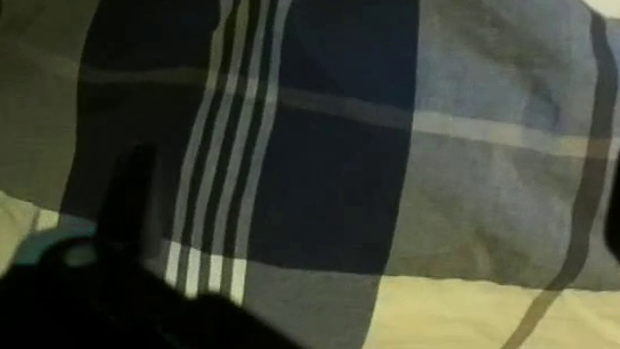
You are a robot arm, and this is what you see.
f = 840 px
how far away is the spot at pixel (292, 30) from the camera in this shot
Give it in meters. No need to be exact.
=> 0.36 m
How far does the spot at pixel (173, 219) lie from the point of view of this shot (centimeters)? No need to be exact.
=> 38 cm
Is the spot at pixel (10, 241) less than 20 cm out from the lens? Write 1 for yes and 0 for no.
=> 0
